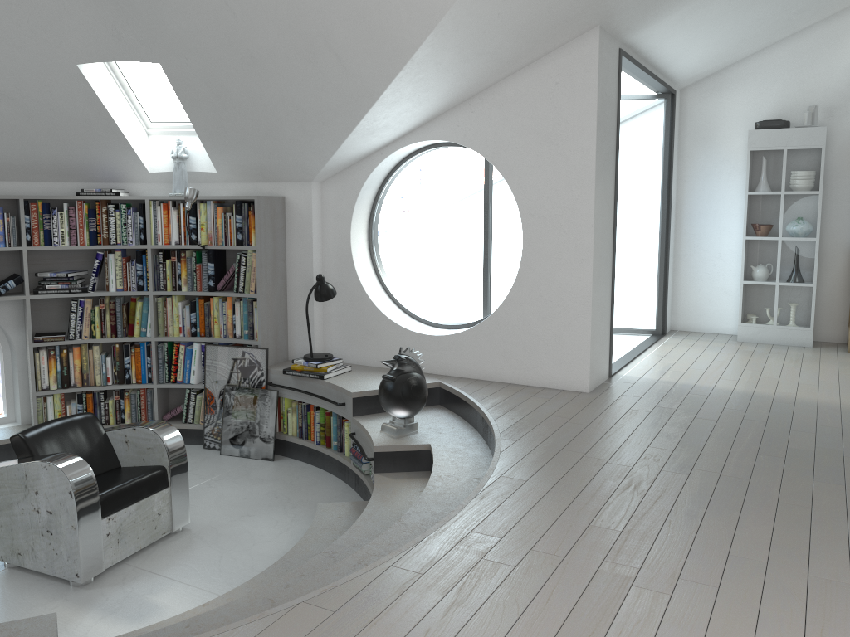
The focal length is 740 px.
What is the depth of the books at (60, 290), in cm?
598.3
